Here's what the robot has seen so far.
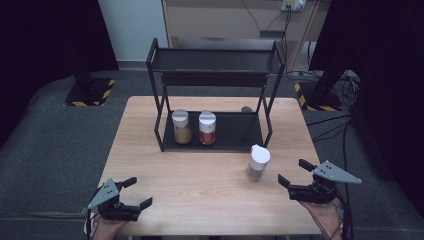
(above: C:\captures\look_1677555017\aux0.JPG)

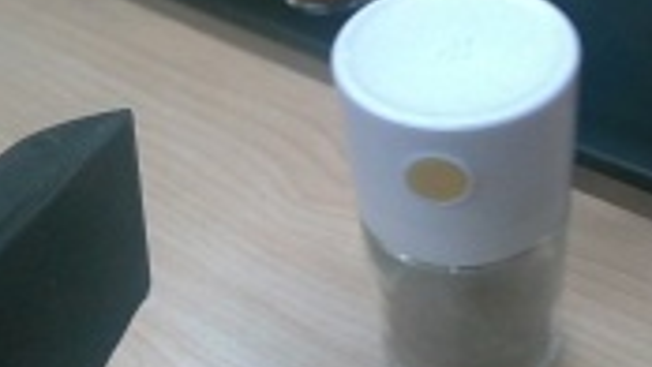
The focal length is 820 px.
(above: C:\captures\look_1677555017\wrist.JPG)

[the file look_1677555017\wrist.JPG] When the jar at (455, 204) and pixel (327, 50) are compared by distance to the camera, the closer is the jar at (455, 204).
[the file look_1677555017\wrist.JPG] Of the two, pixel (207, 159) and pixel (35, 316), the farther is pixel (207, 159).
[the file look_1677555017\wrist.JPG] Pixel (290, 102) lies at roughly 404 millimeters from the camera.
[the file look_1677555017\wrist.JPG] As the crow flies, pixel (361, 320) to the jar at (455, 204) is 123 millimeters.
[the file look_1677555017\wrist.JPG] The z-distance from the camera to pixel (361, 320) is 305 millimeters.
